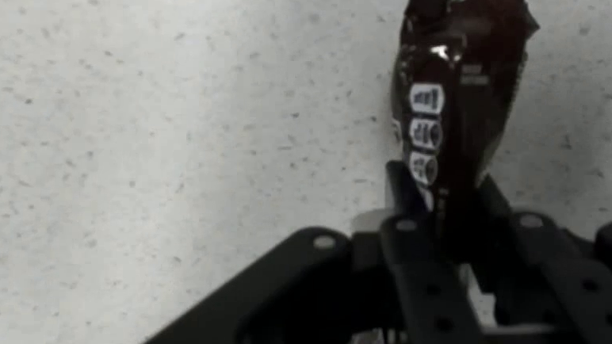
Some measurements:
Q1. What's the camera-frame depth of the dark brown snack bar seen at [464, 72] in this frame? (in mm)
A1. 125

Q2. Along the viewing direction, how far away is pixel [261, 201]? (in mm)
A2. 204

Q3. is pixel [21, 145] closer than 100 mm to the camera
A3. No.

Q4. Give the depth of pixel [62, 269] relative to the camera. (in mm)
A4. 224

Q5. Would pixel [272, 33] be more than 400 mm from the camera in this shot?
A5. No.

